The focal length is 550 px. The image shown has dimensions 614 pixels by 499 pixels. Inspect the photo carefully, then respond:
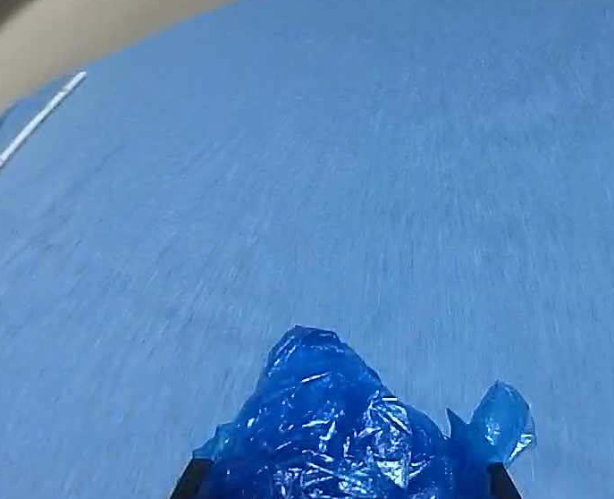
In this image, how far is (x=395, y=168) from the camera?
28.6 centimetres

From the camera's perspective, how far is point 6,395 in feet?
0.845

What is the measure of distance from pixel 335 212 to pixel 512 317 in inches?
4.22

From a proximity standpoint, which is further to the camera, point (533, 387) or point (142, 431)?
point (142, 431)

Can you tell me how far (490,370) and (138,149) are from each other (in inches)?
11.85

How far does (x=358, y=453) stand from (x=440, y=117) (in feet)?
0.803

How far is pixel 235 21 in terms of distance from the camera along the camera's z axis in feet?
1.727

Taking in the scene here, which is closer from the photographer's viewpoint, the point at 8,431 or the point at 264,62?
the point at 8,431

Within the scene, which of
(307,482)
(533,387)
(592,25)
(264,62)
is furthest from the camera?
(264,62)

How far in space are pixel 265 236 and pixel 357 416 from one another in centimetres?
17.4

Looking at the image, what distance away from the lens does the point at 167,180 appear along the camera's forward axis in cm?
34.5

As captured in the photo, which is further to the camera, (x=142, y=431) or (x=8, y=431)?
(x=8, y=431)

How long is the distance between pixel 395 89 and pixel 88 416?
0.263 m

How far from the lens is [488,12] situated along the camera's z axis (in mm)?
397

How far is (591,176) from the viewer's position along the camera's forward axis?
0.244m

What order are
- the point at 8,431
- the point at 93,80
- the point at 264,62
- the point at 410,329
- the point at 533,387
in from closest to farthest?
the point at 533,387 → the point at 410,329 → the point at 8,431 → the point at 264,62 → the point at 93,80

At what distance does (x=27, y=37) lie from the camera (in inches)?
21.53

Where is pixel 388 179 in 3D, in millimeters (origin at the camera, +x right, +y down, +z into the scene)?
(42, -37, 281)

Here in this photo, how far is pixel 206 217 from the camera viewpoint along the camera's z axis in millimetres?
305

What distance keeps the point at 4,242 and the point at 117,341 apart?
0.181 meters

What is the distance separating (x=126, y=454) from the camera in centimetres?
21.1

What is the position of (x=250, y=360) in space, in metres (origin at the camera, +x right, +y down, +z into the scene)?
(-0.024, 0.046, 0.226)

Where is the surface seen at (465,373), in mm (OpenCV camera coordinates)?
(58, 45, 192)
